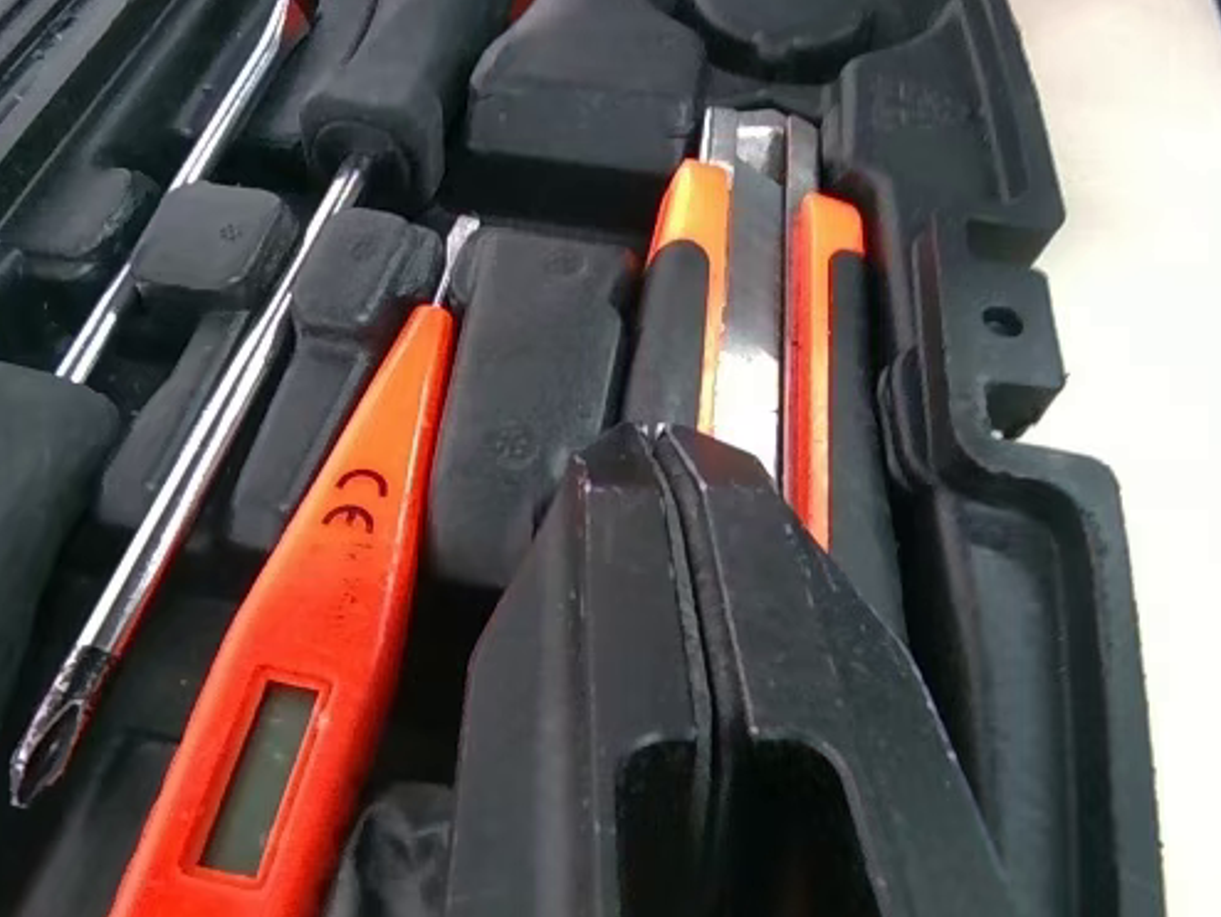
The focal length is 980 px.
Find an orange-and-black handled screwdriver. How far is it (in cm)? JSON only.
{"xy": [238, 851], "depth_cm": 8.3}
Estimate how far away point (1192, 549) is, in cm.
12.5
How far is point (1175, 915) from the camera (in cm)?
10.0
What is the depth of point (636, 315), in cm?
12.5
